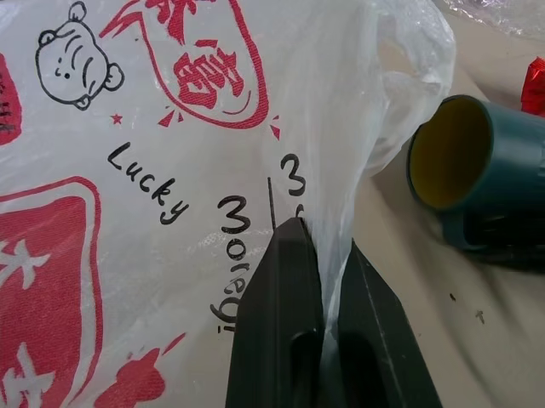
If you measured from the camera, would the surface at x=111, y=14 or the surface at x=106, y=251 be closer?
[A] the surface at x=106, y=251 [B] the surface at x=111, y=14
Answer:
A
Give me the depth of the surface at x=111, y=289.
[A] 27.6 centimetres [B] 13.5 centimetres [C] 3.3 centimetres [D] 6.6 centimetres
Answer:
B
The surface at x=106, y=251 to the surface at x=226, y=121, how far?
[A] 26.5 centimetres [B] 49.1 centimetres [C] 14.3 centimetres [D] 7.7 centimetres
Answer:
D
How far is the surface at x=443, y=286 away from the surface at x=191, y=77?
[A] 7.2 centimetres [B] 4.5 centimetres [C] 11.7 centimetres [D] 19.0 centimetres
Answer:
D
